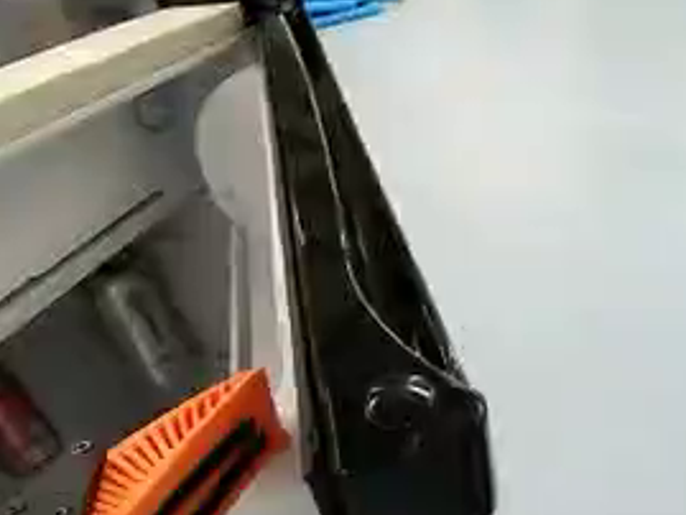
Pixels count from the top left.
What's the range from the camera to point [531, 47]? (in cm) 283.0 cm.
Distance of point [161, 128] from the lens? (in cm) 56.5 cm.
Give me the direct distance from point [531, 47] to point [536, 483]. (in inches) 94.9 in.
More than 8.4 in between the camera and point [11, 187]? Yes.
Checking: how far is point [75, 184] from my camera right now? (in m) 0.505 m.
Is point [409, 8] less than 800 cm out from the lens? Yes.
